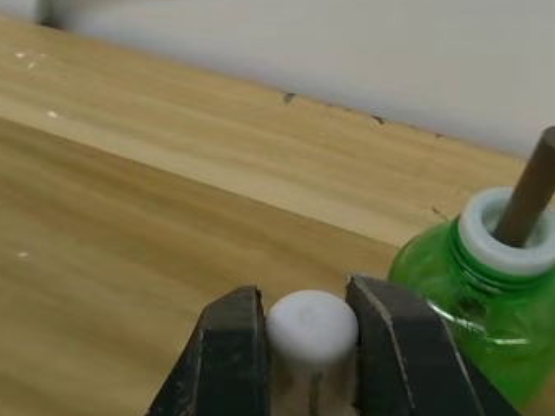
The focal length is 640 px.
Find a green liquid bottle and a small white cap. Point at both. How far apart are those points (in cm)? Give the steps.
Green liquid bottle: pixel (503, 298), depth: about 12.6 cm
Small white cap: pixel (310, 326), depth: about 8.9 cm
Gap in the image plane: about 4.1 cm
Depth gap = 12.6 - 8.9 = 3.7 cm
Straight-line distance = sqrt(gap in the image plane^2 + depth gap^2) = sqrt(4.1^2 + 3.7^2) = 5.5 cm
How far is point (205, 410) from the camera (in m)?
0.067
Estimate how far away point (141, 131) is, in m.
0.220
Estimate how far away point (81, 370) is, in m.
0.161
